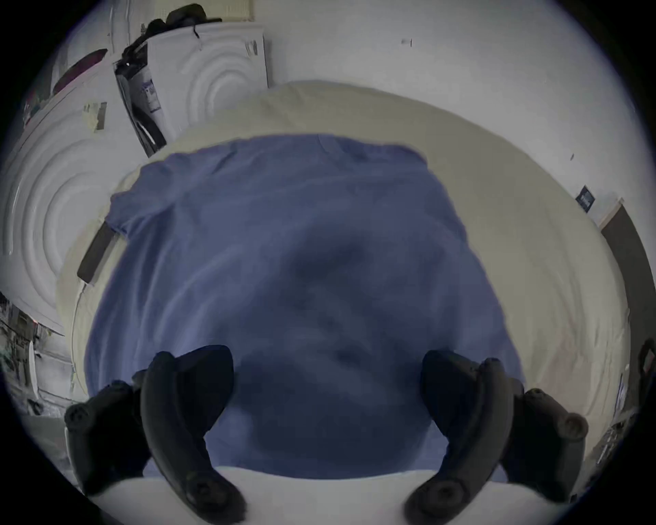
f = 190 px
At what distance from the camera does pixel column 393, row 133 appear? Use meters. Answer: About 0.259 meters.
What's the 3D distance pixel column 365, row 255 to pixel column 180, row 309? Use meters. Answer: ~0.167 meters
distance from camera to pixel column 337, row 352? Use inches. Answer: Around 4.8 inches.
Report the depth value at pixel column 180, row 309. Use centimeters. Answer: It's about 13.3 centimeters away.
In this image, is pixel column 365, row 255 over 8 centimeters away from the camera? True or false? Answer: true
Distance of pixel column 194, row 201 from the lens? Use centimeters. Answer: Around 16.1 centimeters.
